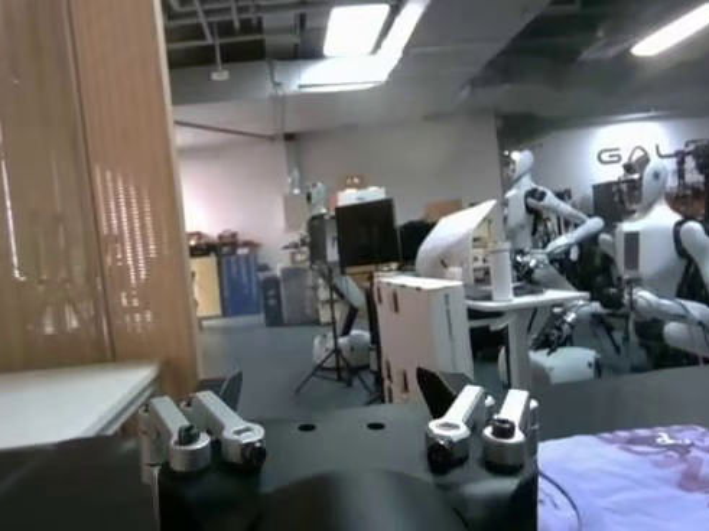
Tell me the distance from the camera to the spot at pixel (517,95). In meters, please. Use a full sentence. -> The distance between the camera and the spot at pixel (517,95) comes out to 6.23 meters.
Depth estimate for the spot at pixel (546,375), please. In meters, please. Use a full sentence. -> From the lens, the spot at pixel (546,375) is about 2.88 meters away.
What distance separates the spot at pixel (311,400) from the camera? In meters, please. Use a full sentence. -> The z-distance from the camera to the spot at pixel (311,400) is 3.26 meters.
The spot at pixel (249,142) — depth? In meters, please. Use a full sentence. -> Looking through the camera, the spot at pixel (249,142) is about 6.47 meters away.
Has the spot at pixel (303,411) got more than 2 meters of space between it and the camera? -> Yes.
